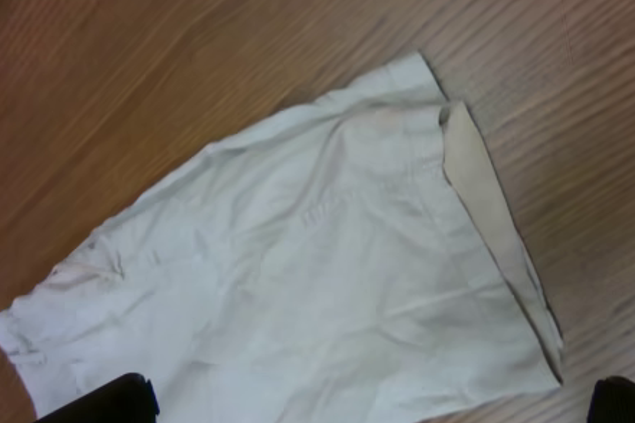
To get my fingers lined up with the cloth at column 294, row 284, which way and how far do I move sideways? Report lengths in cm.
Left 6.8 centimeters

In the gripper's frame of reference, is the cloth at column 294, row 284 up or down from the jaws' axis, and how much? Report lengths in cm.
Down 13.6 centimeters

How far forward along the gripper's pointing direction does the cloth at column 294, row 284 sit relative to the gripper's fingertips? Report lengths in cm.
27.1 centimeters

